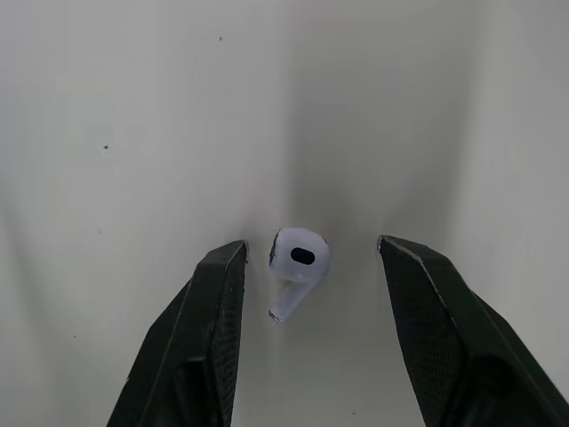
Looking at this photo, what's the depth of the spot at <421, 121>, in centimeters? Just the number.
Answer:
9.3
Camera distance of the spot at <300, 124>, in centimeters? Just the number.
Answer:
9.3
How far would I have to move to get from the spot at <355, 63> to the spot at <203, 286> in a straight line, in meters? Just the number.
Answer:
0.066
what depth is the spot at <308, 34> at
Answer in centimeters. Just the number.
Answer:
8.6
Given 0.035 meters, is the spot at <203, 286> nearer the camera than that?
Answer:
no
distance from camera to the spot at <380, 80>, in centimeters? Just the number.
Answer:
9.0
